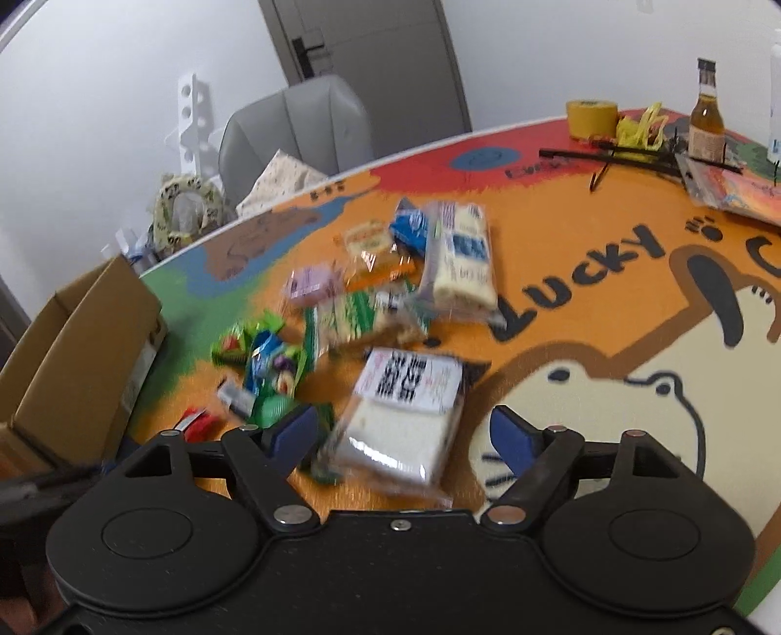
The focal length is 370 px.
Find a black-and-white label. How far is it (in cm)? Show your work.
Position in the image: (412, 381)
Endpoints: (361, 372), (457, 388)
Span in pixels = √((457 − 361)² + (388 − 372)²) = 97 px
Real span ≈ 4.0 cm
Distance = focal length × real span ÷ span in pixels = 370 × 4.0 ÷ 97 = 15.3 cm
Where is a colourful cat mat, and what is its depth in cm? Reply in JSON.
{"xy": [610, 342], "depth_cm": 19.0}
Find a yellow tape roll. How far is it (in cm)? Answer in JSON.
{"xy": [591, 117], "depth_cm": 39.8}
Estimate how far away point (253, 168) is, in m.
0.96
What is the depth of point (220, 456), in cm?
8.2
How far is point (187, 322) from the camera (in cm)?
33.6
